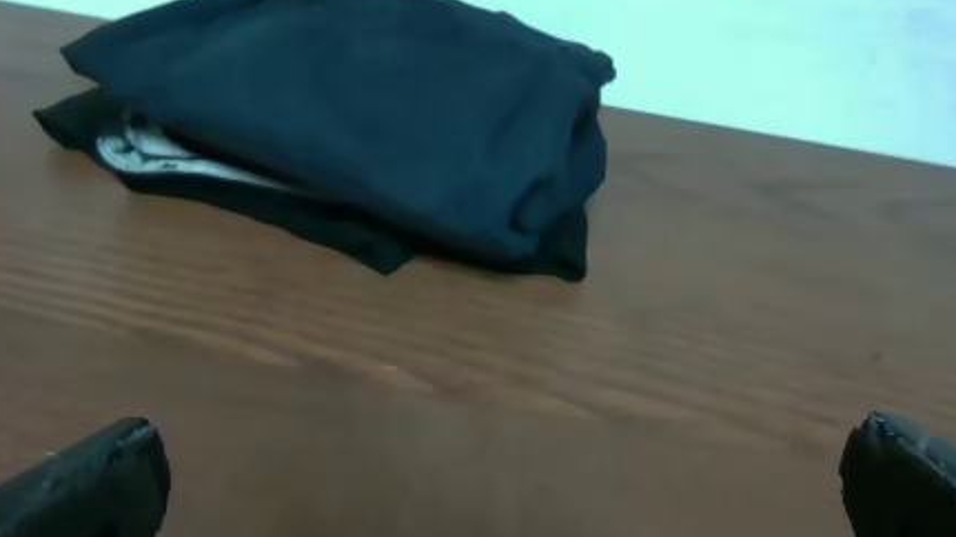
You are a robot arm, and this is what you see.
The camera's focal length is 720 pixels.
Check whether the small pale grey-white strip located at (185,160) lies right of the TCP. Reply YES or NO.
NO
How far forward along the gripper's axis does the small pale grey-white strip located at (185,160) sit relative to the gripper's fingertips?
29.1 cm
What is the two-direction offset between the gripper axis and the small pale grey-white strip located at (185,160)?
17.8 cm to the left, 8.3 cm down
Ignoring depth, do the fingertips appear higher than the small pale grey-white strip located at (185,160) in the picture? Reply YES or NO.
NO
